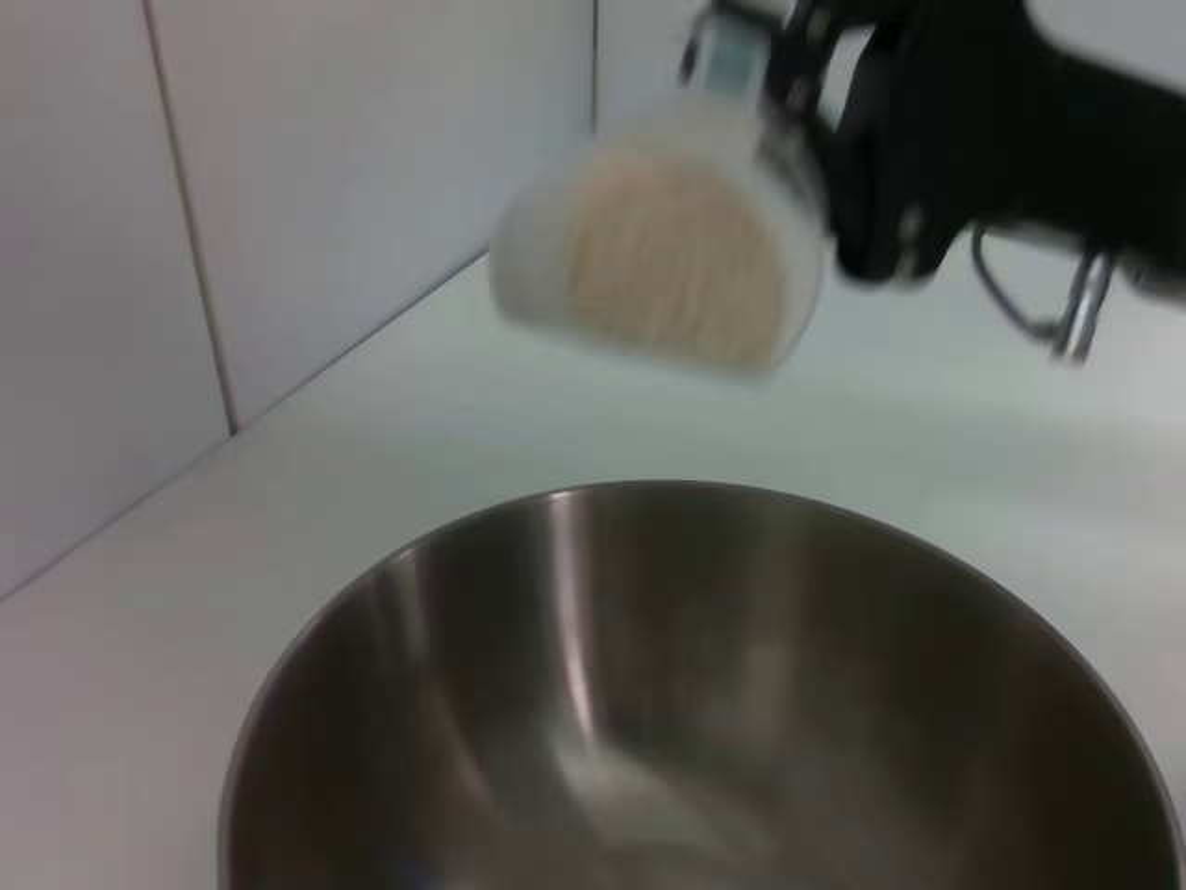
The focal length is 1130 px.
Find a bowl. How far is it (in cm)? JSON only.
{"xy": [636, 685], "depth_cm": 37.6}
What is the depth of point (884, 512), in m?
0.488
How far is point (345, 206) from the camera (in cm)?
57.2
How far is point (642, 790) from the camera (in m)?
0.365
